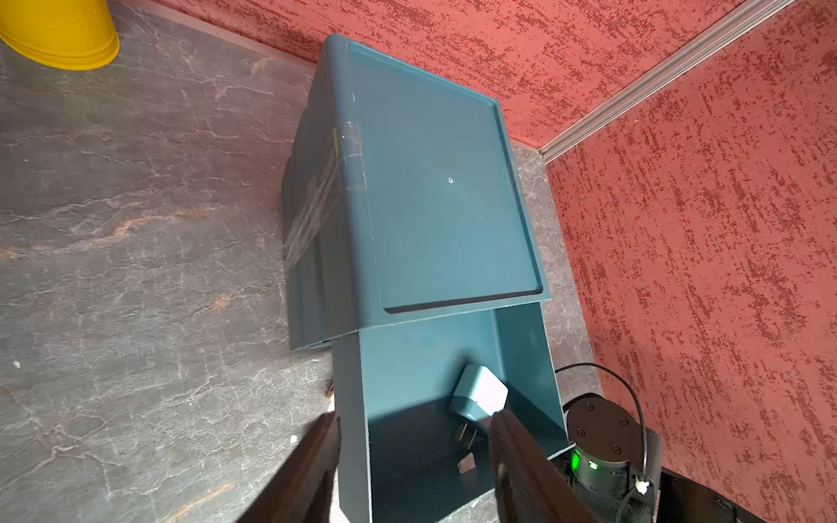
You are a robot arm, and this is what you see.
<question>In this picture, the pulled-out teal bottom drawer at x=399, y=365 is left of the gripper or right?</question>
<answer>Left.</answer>
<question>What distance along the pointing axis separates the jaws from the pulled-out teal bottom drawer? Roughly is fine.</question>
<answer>121 mm.</answer>
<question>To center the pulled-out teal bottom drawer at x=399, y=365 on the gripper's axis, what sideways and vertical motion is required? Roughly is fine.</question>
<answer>Left: 13 mm and down: 98 mm.</answer>
